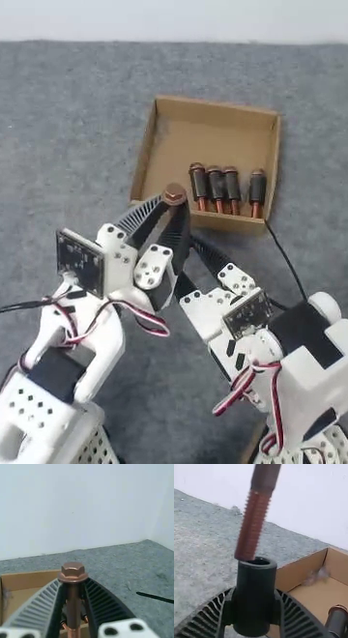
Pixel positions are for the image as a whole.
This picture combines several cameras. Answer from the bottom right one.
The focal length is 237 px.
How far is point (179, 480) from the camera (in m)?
0.649
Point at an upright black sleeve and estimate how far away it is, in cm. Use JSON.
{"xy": [254, 576], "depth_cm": 10.7}
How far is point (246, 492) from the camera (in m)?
0.538
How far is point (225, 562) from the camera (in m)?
0.337
